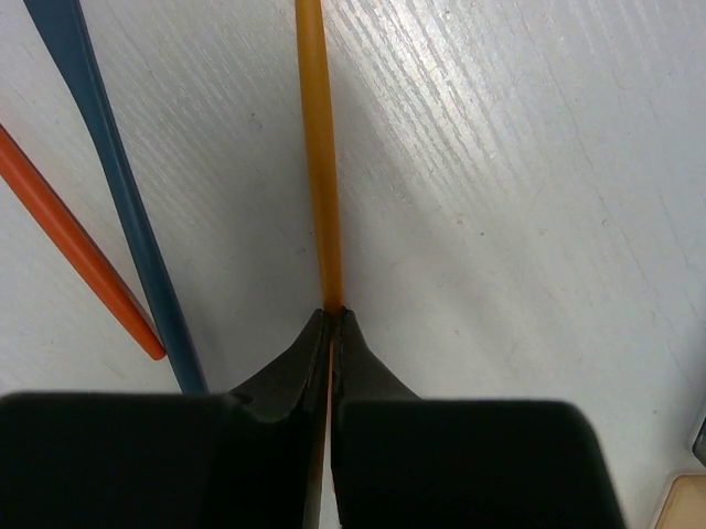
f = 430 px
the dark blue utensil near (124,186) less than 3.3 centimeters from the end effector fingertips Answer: No.
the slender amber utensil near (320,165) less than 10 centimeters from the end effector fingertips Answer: Yes.
